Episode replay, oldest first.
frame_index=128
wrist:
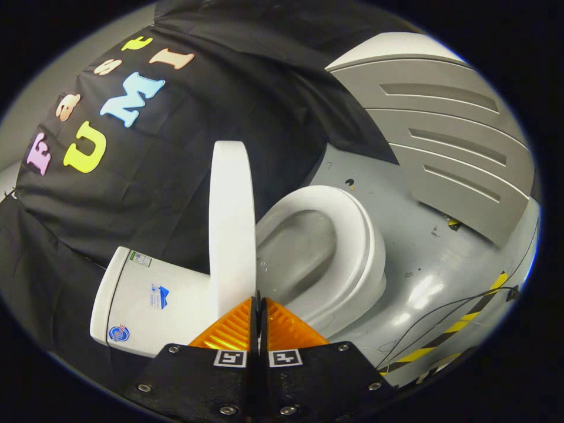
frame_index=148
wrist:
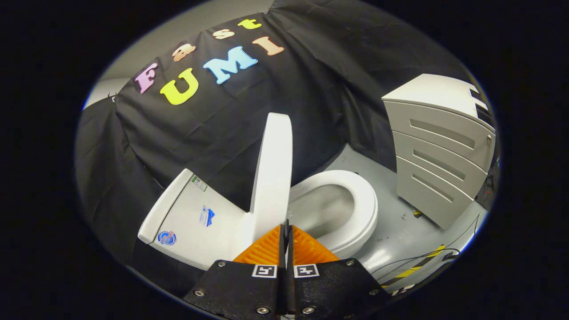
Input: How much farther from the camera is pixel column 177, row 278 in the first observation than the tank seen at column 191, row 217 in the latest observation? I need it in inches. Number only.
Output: 4.6
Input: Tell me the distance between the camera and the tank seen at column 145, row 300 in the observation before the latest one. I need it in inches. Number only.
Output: 12.2
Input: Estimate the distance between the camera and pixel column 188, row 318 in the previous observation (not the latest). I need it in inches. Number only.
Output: 13.4
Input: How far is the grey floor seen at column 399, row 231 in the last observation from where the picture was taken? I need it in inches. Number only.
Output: 18.7
